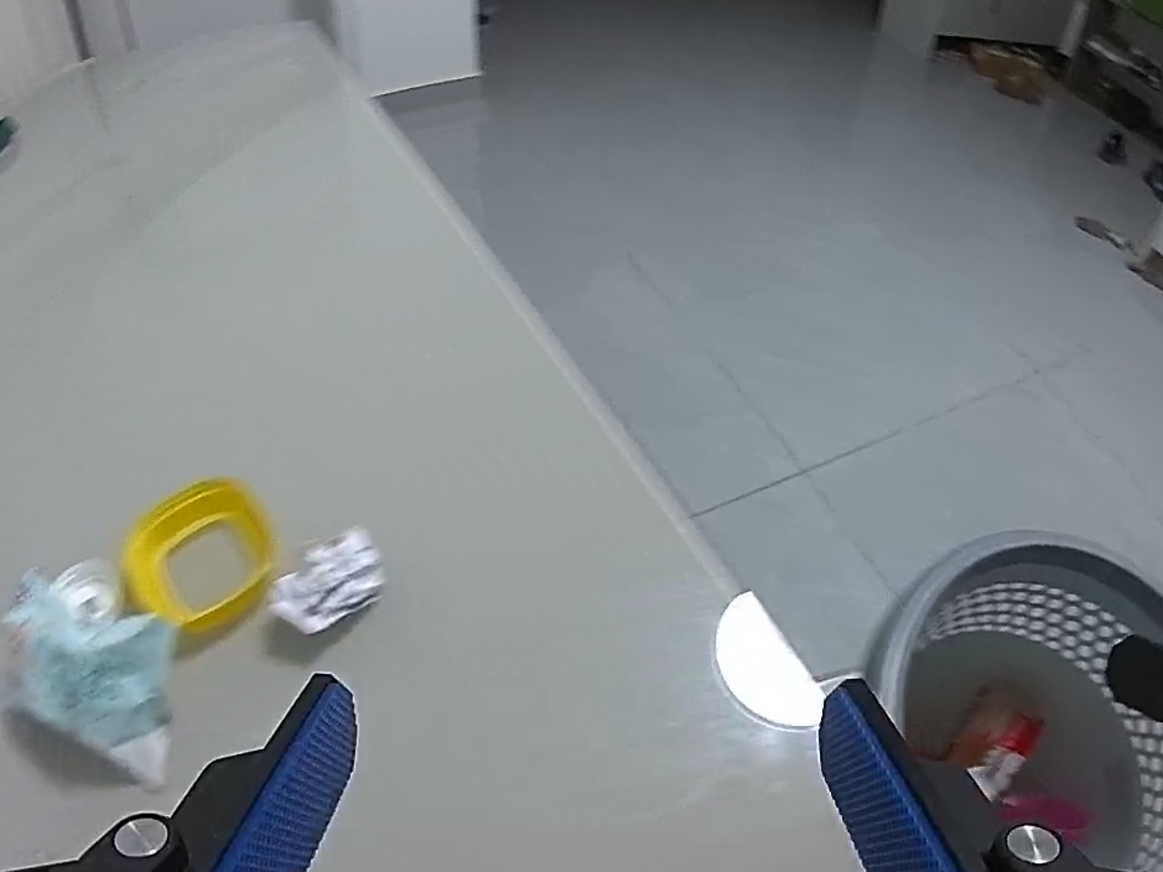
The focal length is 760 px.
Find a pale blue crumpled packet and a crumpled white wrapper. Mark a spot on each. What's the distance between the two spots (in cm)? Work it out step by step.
Pale blue crumpled packet: pixel (92, 674), depth ≈ 24.7 cm
Crumpled white wrapper: pixel (330, 581), depth ≈ 30.4 cm
Difference across the image ≈ 9.4 cm
Depth difference = 30.4 - 24.7 = 5.7 cm
Distance = √(difference across the image² + depth difference²) = √(9.4² + 5.7²) = 11.0 cm
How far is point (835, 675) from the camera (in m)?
1.093
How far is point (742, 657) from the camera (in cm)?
31.7
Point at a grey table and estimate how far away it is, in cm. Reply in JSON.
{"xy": [491, 431], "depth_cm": 38.7}
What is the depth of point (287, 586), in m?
0.304
